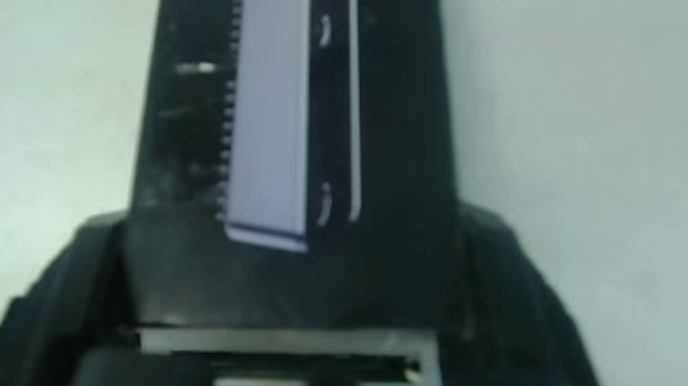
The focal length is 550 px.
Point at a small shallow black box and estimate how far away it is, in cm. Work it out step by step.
Pixel: (293, 204)
Endpoints: (148, 84), (446, 84)
Size in the image = 446 − 148 = 298 px
Physical size ≈ 5.6 cm
Depth = focal length × physical size ÷ size in the image = 550 × 5.6 ÷ 298 = 10.3 cm
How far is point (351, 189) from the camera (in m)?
0.095
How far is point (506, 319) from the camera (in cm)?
7.9
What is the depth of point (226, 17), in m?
0.110
